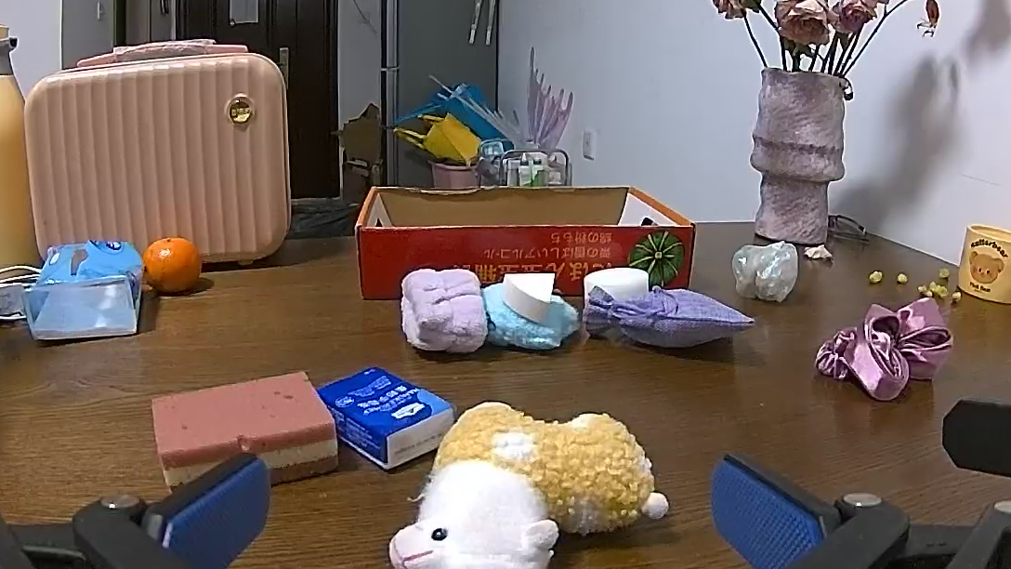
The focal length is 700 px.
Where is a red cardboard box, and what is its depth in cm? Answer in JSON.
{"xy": [525, 241], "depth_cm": 64.7}
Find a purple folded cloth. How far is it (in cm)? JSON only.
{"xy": [441, 310], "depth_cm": 51.1}
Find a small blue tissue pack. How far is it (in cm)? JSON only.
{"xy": [386, 417], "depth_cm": 38.1}
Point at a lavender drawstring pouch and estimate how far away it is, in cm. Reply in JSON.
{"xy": [664, 315], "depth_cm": 52.3}
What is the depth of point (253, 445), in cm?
34.5
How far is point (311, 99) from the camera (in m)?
4.773
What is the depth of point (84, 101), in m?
0.634
